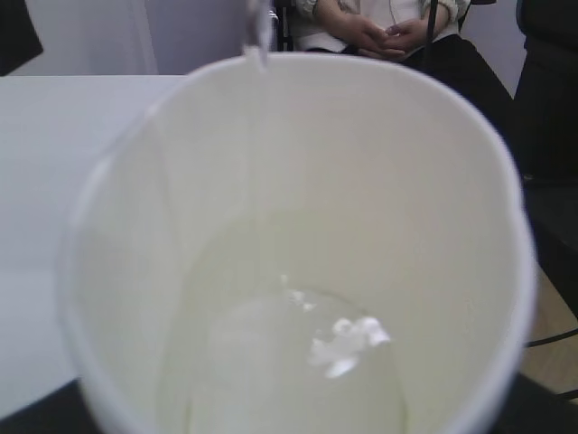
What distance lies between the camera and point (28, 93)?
1.974 feet

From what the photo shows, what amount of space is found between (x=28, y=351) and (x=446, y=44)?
1391mm

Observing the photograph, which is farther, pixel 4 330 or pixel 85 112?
pixel 85 112

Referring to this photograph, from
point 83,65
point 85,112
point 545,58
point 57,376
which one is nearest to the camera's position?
point 57,376

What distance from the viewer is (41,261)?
34.5cm

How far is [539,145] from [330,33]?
835 mm

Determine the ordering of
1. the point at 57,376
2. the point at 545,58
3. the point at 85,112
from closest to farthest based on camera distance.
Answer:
the point at 57,376, the point at 545,58, the point at 85,112

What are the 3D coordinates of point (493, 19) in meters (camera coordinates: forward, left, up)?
(1.434, -0.654, 0.585)

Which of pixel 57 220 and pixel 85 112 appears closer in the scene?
pixel 57 220

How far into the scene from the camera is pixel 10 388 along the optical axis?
0.846 ft

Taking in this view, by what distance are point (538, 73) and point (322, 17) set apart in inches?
32.93

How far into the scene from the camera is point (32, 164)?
1.511 feet

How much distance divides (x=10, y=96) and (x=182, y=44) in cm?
89.1

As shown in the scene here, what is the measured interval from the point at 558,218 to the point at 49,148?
500mm

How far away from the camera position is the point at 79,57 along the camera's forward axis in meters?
1.045

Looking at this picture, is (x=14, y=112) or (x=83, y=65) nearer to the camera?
(x=14, y=112)

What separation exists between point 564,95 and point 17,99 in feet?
2.039

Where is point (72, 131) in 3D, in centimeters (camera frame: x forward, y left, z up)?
(51.5, 24.9, 8.2)

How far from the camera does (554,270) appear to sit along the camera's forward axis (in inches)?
13.75

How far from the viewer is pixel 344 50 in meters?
1.142

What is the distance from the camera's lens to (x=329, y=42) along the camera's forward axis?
1.144 m

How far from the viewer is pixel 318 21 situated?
3.710 feet

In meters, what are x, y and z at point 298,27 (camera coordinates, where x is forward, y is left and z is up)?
(1.186, -0.025, 0.464)
